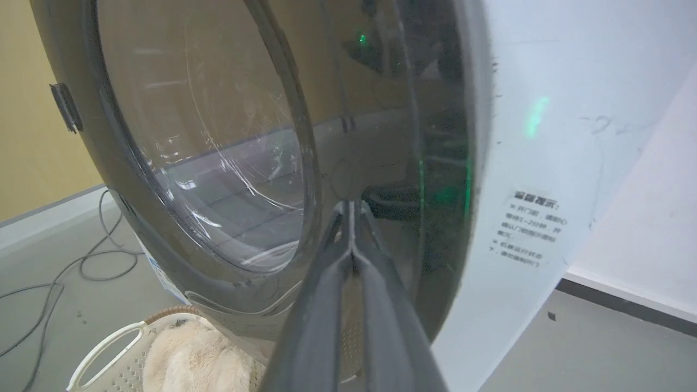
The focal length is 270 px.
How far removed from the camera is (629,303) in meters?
0.657

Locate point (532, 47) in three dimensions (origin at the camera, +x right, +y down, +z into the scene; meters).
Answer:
(0.087, -0.070, 0.122)

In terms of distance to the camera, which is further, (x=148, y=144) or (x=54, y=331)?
(x=54, y=331)

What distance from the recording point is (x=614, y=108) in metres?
0.118

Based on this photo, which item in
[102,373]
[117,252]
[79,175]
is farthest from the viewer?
[79,175]

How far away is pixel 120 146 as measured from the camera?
1.106 ft

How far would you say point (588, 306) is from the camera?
677 mm

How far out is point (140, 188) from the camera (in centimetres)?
35.2

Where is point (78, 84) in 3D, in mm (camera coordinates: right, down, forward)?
(-317, -131, 300)

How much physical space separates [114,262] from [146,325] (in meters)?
0.451

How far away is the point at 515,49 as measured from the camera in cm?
12.5

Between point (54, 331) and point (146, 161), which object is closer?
point (146, 161)

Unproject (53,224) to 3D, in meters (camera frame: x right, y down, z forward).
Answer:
(-0.973, 0.096, 0.841)

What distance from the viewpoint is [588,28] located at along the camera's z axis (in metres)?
0.110

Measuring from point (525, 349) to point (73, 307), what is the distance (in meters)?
1.057

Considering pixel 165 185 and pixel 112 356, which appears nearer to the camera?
pixel 165 185

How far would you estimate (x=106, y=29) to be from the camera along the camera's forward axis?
0.262 meters

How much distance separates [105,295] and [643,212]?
1269 millimetres

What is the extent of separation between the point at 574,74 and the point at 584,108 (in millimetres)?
17

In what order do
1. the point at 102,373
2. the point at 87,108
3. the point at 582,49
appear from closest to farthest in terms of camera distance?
the point at 582,49 < the point at 87,108 < the point at 102,373

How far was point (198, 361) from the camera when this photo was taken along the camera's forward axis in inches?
14.73

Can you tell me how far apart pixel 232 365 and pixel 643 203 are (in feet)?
2.752

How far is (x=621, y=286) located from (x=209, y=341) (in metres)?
0.939
